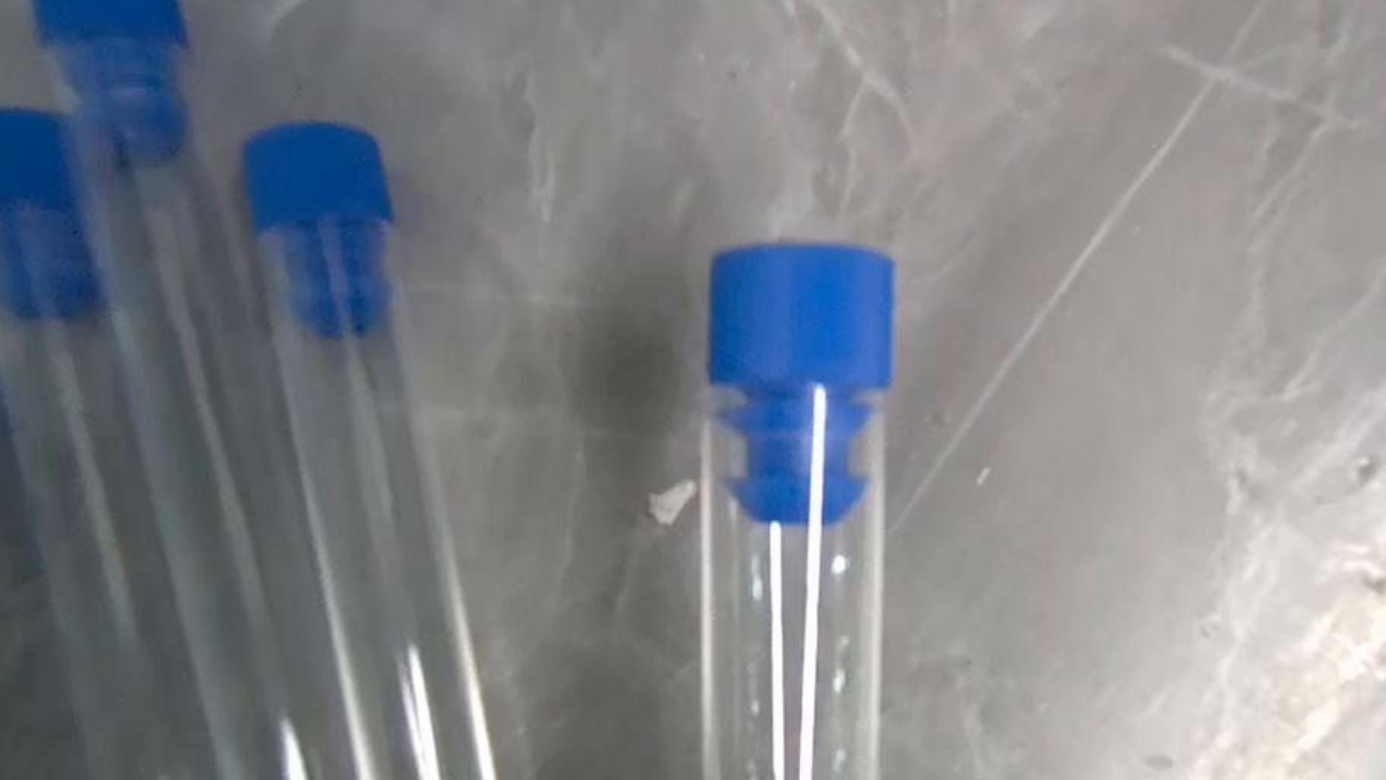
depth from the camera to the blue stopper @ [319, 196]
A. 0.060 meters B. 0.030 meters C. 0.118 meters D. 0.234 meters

C

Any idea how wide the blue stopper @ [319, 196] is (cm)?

1.3 centimeters

